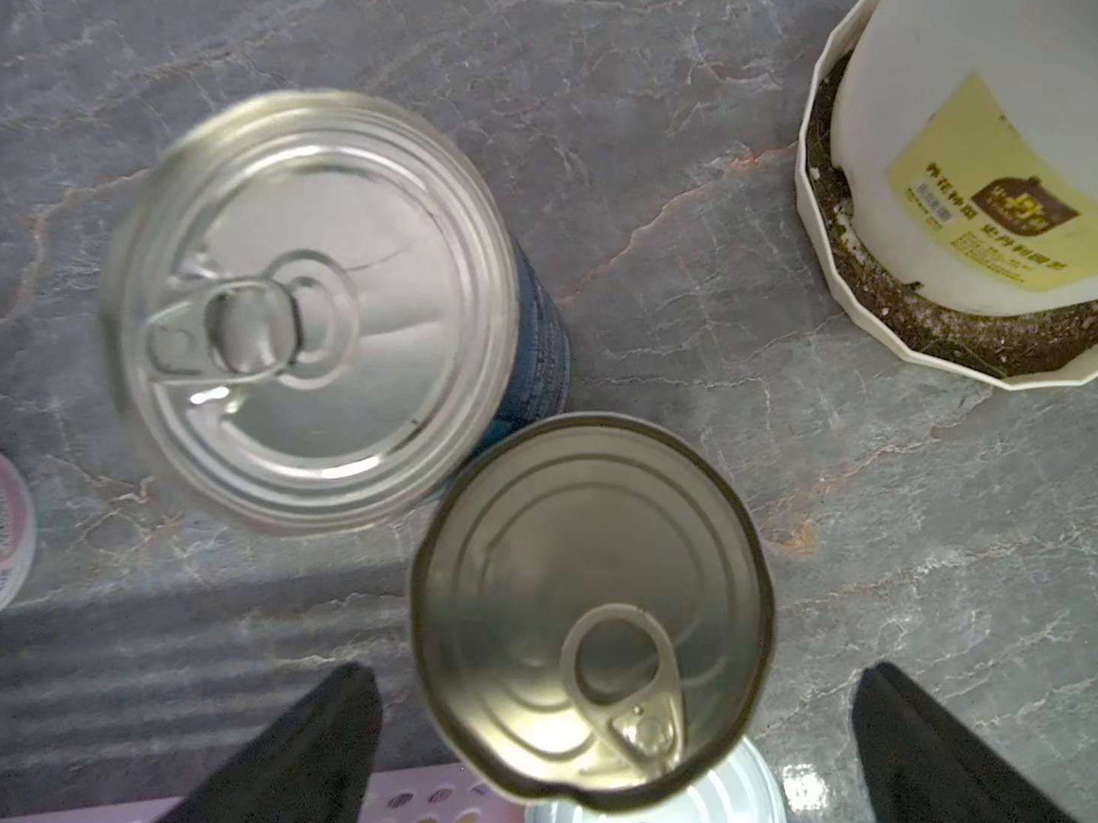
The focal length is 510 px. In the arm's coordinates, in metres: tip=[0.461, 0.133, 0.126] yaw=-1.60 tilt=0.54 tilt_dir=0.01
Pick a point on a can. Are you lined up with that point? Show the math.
Can: at (328, 314)
Where the gripper would land: (613, 680)
Offset right in the image ≈ -0.059 m
Offset up in the image ≈ 0.069 m
Image right, in the arm's axes = (cos(yaw), sin(yaw)) = (cos(-1.60), sin(-1.60)) = (-0.029, -1.000)
Image up, in the arm's axes = (-sin(yaw), cos(yaw)) = (1.000, -0.029)
Move = offset right * image right + offset up * image up = -0.059 * (-0.029, -1.000) + 0.069 * (1.000, -0.029) = (0.071, 0.057) m
Target = tip + move = (0.461, 0.133) + (0.071, 0.057) = (0.532, 0.190) m
Length of the move = sqrt(0.071^2 + 0.057^2) = 0.091 m
Lined up (within 0.02 m)? 0.091 >= 0.02, so no
